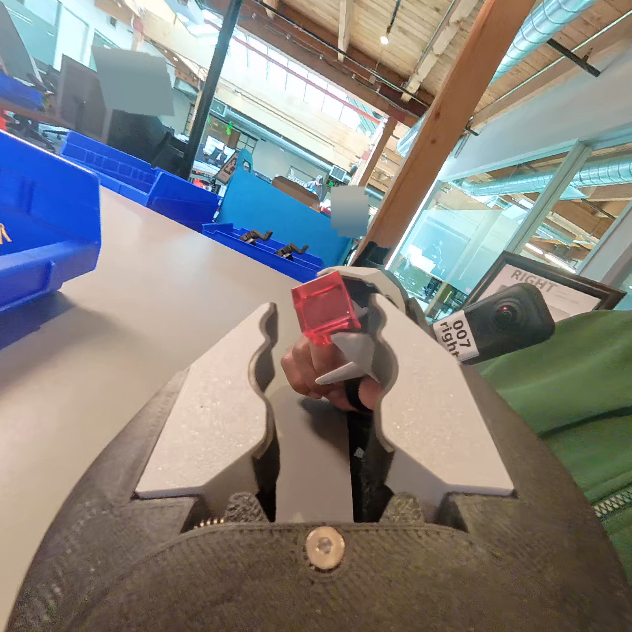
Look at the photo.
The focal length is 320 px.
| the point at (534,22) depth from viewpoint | 216.7 cm |
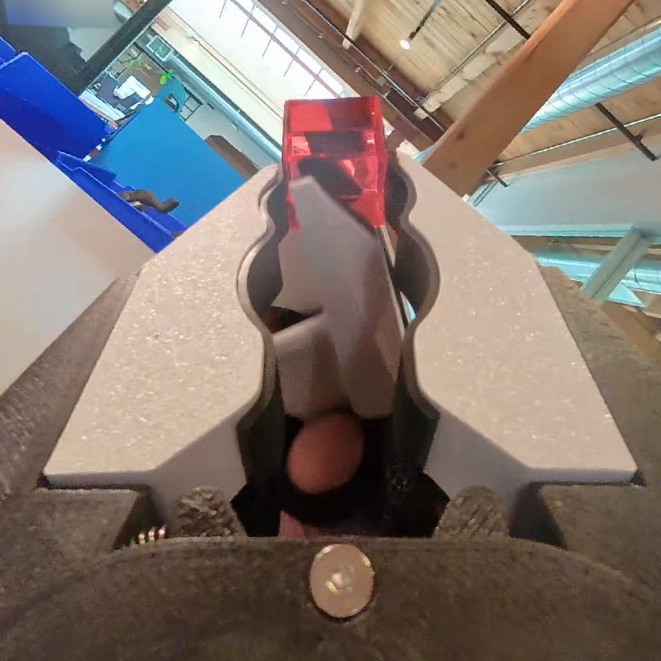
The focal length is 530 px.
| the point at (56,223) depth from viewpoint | 44.0 cm |
